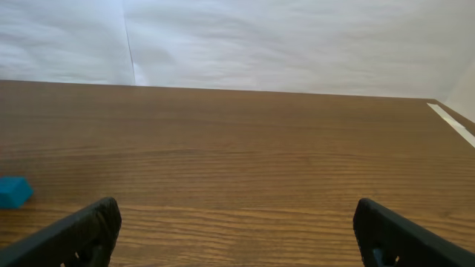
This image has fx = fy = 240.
- the blue cube left or right of hand: left
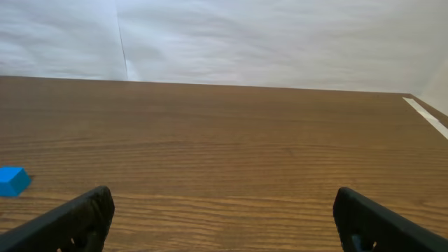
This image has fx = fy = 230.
- the blue cube left or right of hand: left
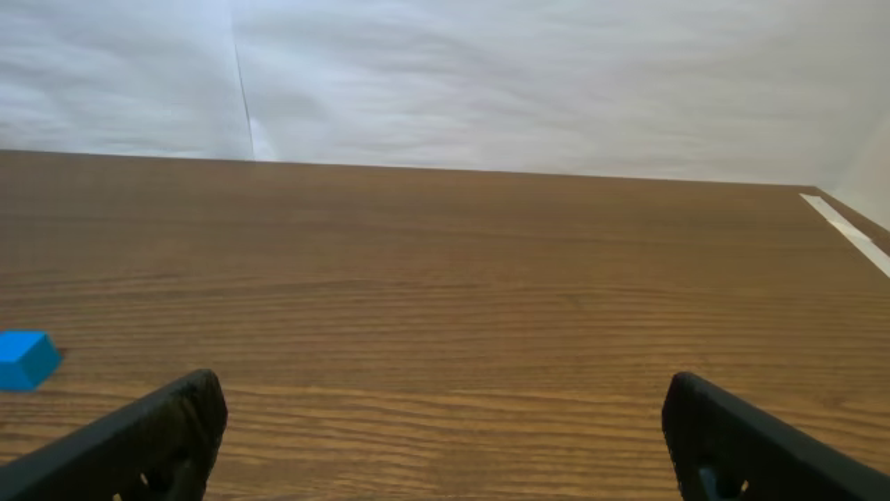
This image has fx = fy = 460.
- the blue cube left or right of hand: left
